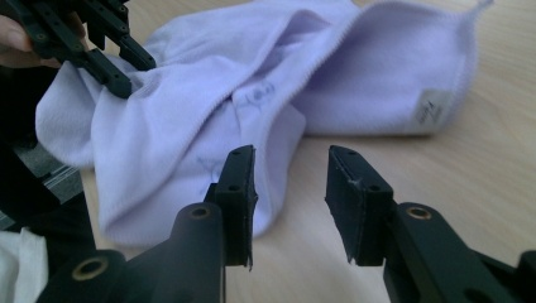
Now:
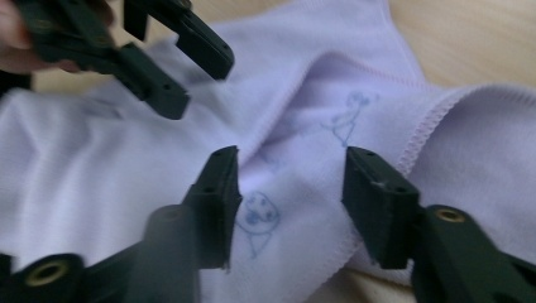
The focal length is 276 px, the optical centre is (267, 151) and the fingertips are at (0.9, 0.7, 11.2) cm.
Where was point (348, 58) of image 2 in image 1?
[317, 16]
